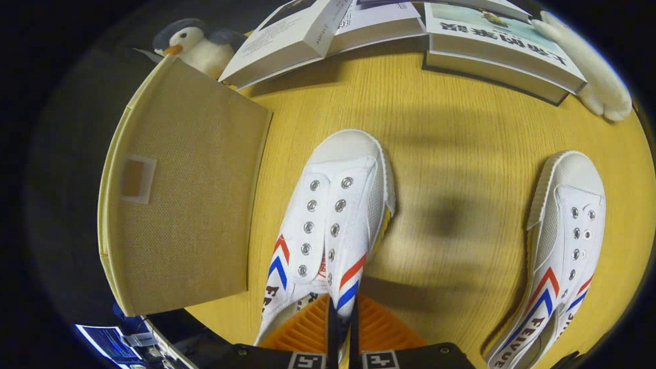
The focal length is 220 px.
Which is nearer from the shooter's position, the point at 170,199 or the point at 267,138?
the point at 170,199

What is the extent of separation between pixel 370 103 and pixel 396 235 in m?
0.16

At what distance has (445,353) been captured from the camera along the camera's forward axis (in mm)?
48

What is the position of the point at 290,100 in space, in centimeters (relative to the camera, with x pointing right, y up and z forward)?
(-5.0, 12.8, 26.6)

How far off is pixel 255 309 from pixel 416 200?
0.24 metres

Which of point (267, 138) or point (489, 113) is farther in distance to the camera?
point (267, 138)

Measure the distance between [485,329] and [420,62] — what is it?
33.8 cm

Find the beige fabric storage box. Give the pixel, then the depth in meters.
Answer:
[185,187], 0.164 meters

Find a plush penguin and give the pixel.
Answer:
(194,44)

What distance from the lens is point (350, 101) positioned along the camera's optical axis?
229 mm

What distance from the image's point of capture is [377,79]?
221mm

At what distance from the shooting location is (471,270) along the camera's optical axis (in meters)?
0.14

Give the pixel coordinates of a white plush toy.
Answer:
(599, 85)

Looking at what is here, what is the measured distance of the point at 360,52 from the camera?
0.790 feet

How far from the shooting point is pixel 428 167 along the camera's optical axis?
0.18 metres

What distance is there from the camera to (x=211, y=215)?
0.633ft

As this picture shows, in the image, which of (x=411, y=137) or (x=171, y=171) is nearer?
(x=171, y=171)

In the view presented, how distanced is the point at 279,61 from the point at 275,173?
0.484 feet

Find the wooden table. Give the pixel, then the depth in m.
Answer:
(463, 128), 0.173 m

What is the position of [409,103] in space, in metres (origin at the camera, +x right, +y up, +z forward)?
(0.081, 0.099, 0.200)

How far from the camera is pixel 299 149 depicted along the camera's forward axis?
0.24m
